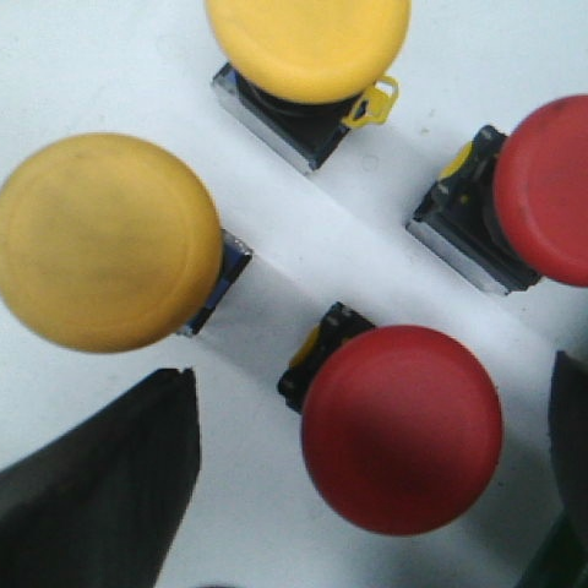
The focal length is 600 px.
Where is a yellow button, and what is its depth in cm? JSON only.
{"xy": [104, 239], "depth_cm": 10.2}
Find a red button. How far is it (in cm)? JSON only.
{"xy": [403, 419], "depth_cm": 11.1}
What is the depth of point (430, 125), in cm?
19.2
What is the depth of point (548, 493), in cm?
19.5
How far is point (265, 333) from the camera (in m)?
0.18
